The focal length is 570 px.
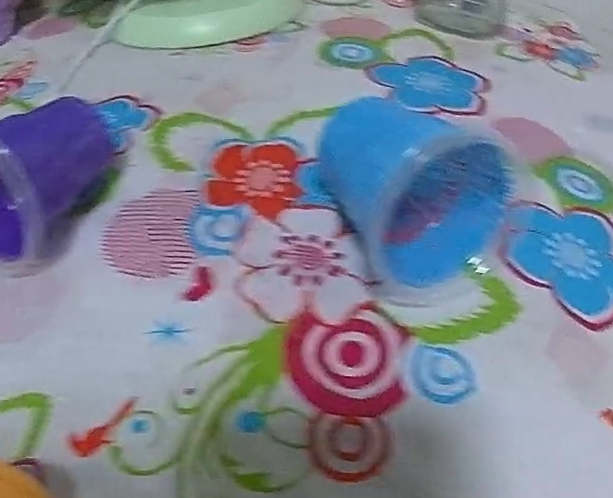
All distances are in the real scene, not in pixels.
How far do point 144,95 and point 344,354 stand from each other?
0.817ft

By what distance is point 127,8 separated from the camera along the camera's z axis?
0.445 meters

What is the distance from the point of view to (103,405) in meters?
0.203

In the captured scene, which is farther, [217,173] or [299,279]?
[217,173]

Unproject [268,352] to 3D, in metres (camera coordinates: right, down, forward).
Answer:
(-0.015, 0.040, 0.221)

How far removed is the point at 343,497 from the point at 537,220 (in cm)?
17.9

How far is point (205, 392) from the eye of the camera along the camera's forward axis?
0.682ft

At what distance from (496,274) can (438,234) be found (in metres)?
0.032

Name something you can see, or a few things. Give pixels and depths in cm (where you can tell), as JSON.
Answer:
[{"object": "purple cup", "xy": [19, 190], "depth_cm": 21.9}, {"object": "blue cup", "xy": [413, 199]}]

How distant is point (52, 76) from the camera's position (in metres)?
0.416

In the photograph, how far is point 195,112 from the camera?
35.5cm

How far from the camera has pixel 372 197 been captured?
8.23 inches

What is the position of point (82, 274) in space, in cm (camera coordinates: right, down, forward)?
(-10.4, 0.9, 25.3)

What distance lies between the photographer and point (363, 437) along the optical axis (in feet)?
0.637

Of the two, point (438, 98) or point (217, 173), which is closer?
point (217, 173)

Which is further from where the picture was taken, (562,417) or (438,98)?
(438,98)

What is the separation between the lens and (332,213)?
11.02 inches

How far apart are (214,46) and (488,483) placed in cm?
37.5
